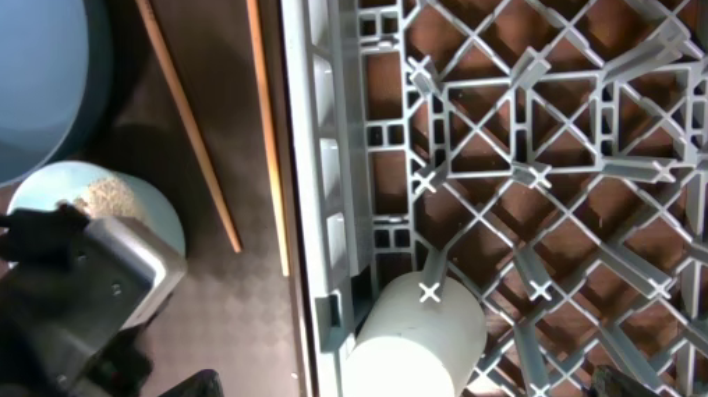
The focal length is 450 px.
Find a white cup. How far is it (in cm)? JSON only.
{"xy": [411, 361], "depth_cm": 22.7}
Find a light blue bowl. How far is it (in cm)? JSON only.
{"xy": [34, 50], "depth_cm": 32.4}
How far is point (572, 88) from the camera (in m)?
0.273
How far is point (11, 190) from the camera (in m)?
0.351
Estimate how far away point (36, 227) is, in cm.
20.3
